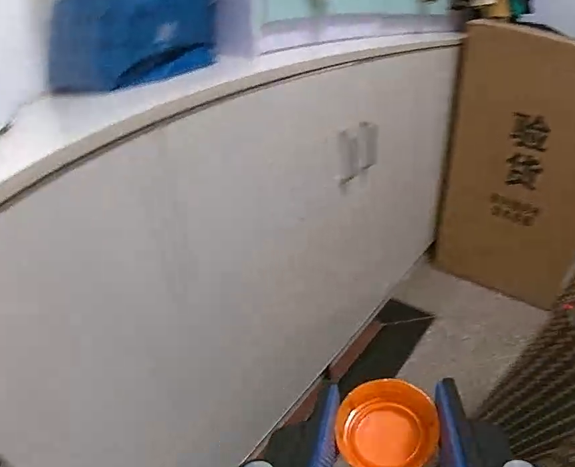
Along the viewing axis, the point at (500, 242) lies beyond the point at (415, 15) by 20.8 cm.
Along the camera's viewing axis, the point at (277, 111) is 55.7 cm out.
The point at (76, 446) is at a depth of 41.6 cm.
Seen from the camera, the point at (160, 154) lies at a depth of 43.5 cm.
